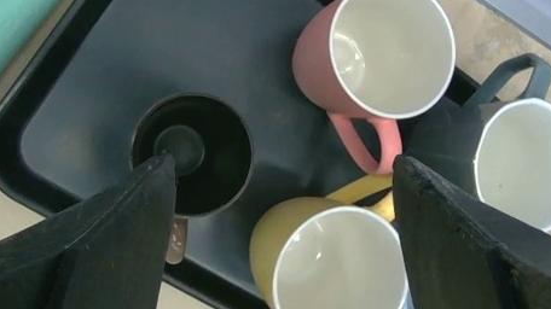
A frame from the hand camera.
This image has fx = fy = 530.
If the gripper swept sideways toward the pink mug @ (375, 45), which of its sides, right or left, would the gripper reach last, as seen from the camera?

right

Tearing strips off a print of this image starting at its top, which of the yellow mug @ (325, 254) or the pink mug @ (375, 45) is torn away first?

the pink mug

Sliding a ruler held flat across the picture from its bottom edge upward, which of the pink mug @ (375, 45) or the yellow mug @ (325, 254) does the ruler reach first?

the yellow mug

